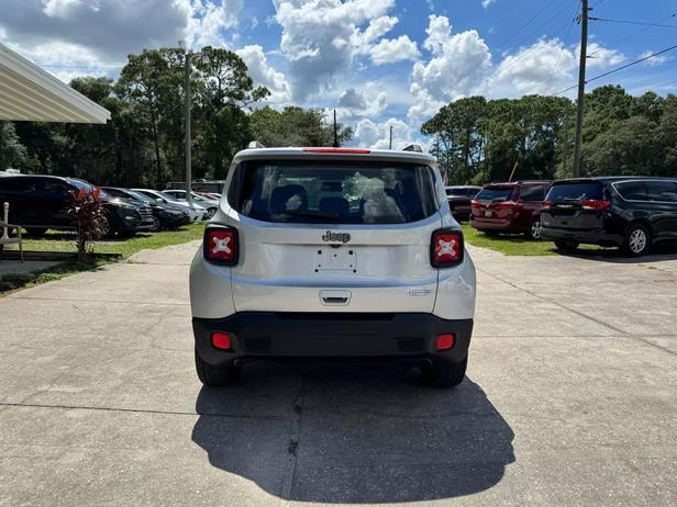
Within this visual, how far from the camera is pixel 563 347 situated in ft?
17.5

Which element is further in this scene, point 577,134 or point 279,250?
point 577,134

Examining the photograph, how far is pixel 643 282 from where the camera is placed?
892 centimetres

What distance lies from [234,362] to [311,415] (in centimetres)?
64

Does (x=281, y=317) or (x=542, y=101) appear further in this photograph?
(x=542, y=101)

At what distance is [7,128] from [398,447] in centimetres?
4635

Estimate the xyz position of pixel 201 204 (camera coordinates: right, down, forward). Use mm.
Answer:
(-6894, -2465, 27151)

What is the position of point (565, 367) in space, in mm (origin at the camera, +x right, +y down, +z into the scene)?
(2002, 1003, 4726)

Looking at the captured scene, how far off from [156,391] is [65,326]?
7.71 ft

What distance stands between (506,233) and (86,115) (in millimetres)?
12125

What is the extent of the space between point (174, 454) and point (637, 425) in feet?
9.70

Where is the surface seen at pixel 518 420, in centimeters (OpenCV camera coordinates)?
(121, 113, 361)

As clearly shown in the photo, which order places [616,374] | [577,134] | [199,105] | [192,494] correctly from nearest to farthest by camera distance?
1. [192,494]
2. [616,374]
3. [577,134]
4. [199,105]

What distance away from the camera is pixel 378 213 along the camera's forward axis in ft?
11.3

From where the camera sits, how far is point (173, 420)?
3.53 metres

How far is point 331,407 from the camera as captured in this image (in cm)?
379

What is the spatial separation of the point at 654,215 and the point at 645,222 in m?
0.29

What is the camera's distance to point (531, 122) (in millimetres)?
72537

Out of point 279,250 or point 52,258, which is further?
point 52,258

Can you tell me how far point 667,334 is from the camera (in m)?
5.79

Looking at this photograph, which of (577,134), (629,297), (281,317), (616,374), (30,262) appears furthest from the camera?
(577,134)

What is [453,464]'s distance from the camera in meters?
3.01

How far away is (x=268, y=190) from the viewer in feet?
11.4
